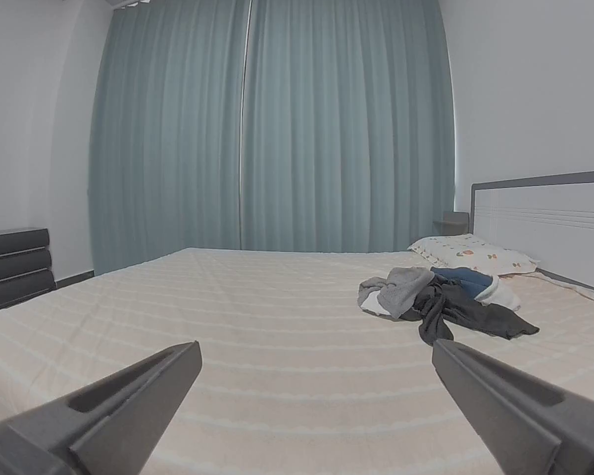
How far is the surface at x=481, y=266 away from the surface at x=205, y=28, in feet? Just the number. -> 8.8
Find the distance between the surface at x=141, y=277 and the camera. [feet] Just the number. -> 3.4
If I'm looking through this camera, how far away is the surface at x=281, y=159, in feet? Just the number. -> 6.2
